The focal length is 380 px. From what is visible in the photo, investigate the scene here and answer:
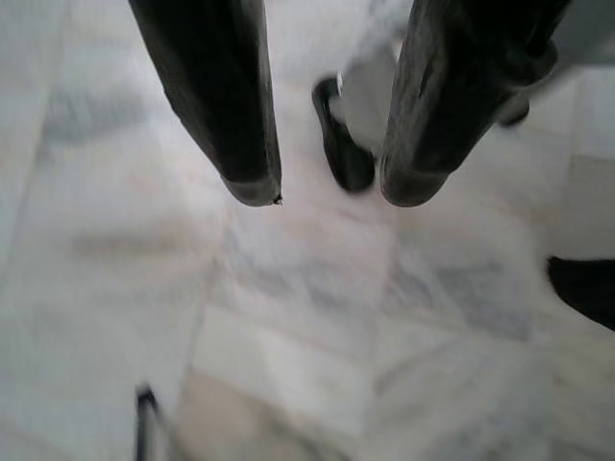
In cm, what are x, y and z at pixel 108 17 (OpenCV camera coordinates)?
(-32.4, -35.4, 62.0)

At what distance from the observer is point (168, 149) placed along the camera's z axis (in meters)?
0.622

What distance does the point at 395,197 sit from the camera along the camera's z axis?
0.321ft

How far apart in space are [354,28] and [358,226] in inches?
12.78

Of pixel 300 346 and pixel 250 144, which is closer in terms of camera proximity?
pixel 250 144

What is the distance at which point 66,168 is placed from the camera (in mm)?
618

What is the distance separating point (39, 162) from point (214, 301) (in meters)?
0.361

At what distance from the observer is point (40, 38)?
2.023 feet

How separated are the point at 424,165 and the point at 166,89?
0.162 ft

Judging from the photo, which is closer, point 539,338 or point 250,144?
point 250,144

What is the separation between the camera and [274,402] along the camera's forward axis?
628 millimetres

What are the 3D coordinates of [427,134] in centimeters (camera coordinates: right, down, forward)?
(2.1, -1.8, 6.8)

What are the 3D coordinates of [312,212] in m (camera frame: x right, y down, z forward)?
(0.010, -0.036, 0.628)

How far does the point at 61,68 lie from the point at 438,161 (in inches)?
28.93

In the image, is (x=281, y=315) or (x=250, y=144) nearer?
(x=250, y=144)

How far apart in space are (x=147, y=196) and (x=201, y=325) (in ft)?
0.747

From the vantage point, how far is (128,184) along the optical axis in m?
0.621

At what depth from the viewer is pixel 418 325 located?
63.3 centimetres

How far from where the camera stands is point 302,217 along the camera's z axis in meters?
0.628

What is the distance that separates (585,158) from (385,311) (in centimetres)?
42.9

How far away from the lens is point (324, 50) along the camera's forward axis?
62.2 centimetres
